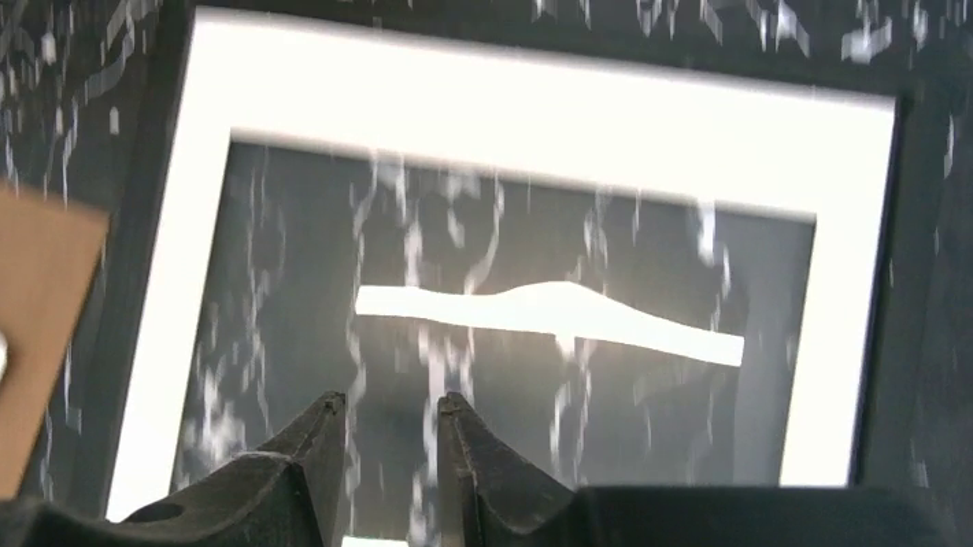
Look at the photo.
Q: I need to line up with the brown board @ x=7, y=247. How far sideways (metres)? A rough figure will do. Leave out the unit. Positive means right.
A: -0.18
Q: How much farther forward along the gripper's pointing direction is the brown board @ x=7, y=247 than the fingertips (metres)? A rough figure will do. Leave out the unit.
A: 0.13
